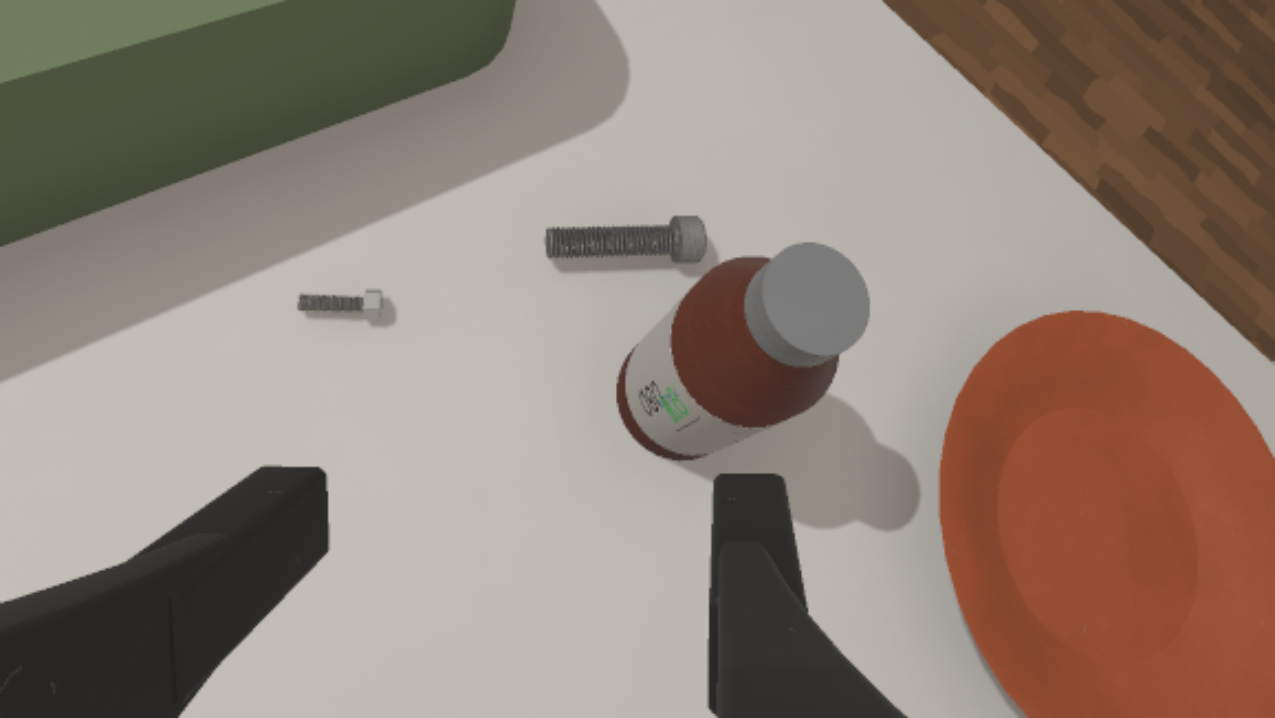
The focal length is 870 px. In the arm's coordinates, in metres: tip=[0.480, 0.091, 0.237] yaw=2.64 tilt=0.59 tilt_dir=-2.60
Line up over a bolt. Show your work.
Bolt: pixel (342, 302)
Going straight down, the gripper lands at: (447, 560)
Error right in the picture ≈ -0.045 m
Error up in the picture ≈ 0.080 m
Picture right, in the arm's axes = (cos(yaw), sin(yaw)) = (cos(2.64), sin(2.64)) = (-0.877, 0.481)
Picture up, in the arm's axes = (-sin(yaw), cos(yaw)) = (-0.481, -0.877)
Move = error right · picture right + error up · picture up = -0.045 · (-0.877, 0.481) + 0.080 · (-0.481, -0.877) = (0.001, -0.092) m
New position = tip + move = (0.480, 0.091) + (0.001, -0.092) = (0.481, -0.001) m
Distance to move = √(0.001² + (-0.092)²) = 0.092 m
Already lined up (within 0.02 m)? 0.092 ≥ 0.02, so no
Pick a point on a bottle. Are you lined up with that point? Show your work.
Bottle: pixel (743, 351)
Going straight down, the gripper lands at: (447, 560)
Error right in the picture ≈ 0.063 m
Error up in the picture ≈ 0.051 m
Picture right, in the arm's axes = (cos(yaw), sin(yaw)) = (cos(2.64), sin(2.64)) = (-0.877, 0.481)
Picture up, in the arm's axes = (-sin(yaw), cos(yaw)) = (-0.481, -0.877)
Move = error right · picture right + error up · picture up = 0.063 · (-0.877, 0.481) + 0.051 · (-0.481, -0.877) = (-0.080, -0.014) m
New position = tip + move = (0.480, 0.091) + (-0.080, -0.014) = (0.400, 0.077) m
Distance to move = √((-0.080)² + (-0.014)²) = 0.081 m
Lined up (within 0.02 m)? 0.081 ≥ 0.02, so no
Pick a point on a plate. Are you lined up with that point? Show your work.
Plate: pixel (1124, 542)
Going straight down, the gripper lands at: (447, 560)
Error right in the picture ≈ 0.269 m
Error up in the picture ≈ 0.014 m
Picture right, in the arm's axes = (cos(yaw), sin(yaw)) = (cos(2.64), sin(2.64)) = (-0.877, 0.481)
Picture up, in the arm's axes = (-sin(yaw), cos(yaw)) = (-0.481, -0.877)
Move = error right · picture right + error up · picture up = 0.269 · (-0.877, 0.481) + 0.014 · (-0.481, -0.877) = (-0.243, 0.117) m
New position = tip + move = (0.480, 0.091) + (-0.243, 0.117) = (0.237, 0.208) m
Distance to move = √((-0.243)² + 0.117²) = 0.270 m
Lined up (within 0.02 m)? 0.270 ≥ 0.02, so no
